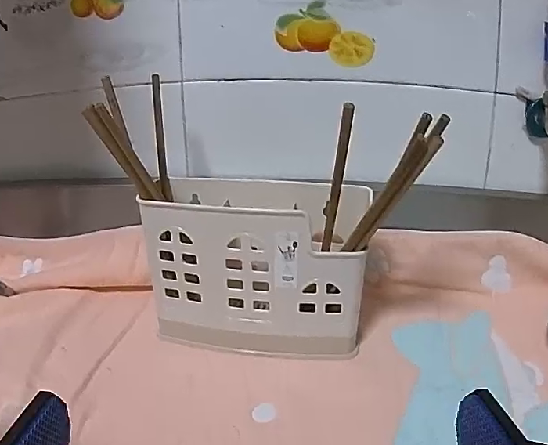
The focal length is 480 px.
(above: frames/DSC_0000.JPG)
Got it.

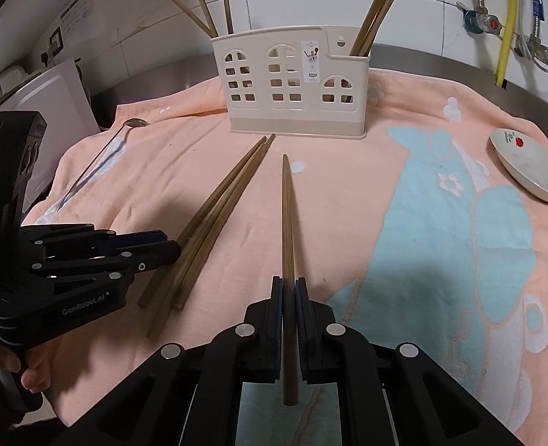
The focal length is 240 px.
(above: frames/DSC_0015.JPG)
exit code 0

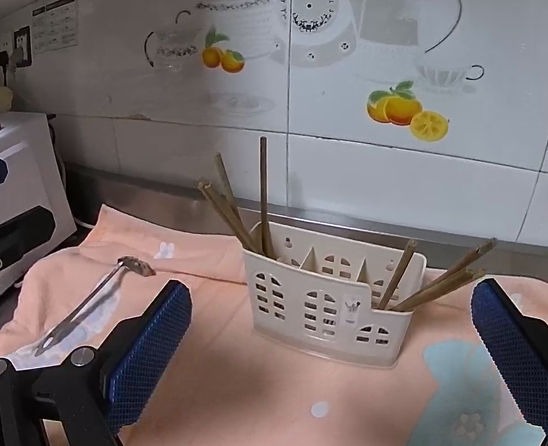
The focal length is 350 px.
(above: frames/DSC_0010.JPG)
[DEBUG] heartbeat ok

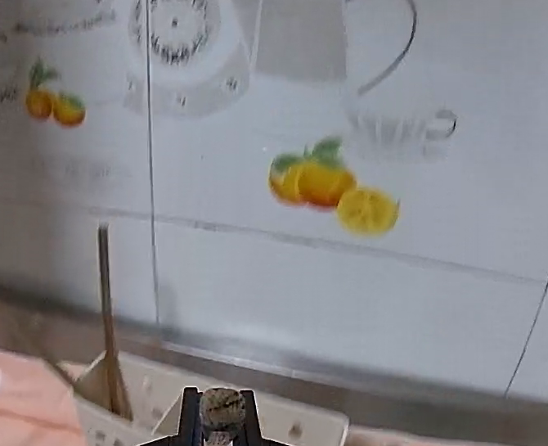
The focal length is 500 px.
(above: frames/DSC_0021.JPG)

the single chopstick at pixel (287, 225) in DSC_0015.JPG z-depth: 178 mm.
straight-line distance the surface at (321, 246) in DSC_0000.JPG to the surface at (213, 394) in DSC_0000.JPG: 152 mm.
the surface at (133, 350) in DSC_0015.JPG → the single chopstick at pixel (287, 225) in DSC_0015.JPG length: 148 mm.
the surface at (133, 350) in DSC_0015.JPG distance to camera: 128 mm.
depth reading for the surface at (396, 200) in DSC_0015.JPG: 194 mm.
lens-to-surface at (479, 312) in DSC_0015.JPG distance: 110 mm.
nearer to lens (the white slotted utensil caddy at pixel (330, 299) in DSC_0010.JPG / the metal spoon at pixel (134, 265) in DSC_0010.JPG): The white slotted utensil caddy.
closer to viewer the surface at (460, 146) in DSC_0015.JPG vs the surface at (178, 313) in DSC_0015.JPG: The surface at (178, 313) in DSC_0015.JPG.
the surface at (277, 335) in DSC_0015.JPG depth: 78 mm.
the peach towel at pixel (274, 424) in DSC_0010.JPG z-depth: 338 mm.
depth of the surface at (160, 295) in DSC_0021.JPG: 449 mm.
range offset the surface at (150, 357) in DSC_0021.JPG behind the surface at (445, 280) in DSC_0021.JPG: 67 mm.
